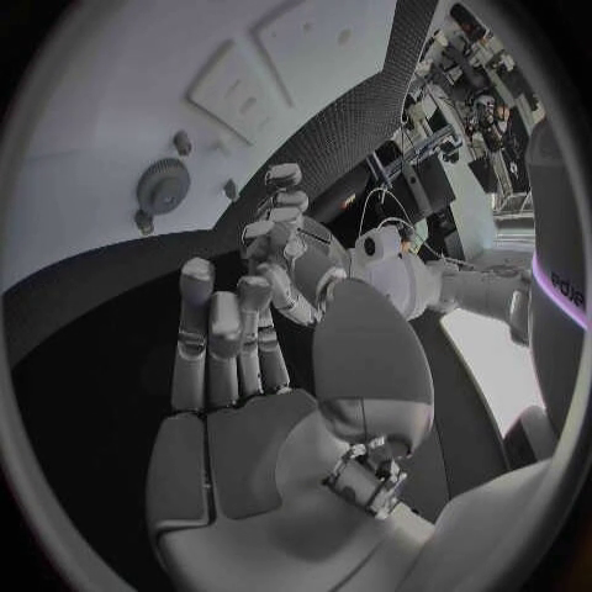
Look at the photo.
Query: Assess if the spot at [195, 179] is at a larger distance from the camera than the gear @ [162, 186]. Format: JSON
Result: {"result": true}
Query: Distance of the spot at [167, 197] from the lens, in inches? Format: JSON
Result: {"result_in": 5.2}
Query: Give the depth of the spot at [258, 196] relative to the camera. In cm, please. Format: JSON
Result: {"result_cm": 33.7}
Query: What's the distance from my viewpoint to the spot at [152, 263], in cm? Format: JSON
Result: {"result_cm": 23.7}
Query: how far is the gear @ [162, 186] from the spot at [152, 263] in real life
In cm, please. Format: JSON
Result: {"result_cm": 17.7}
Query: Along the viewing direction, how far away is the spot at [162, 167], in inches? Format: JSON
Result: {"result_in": 4.3}
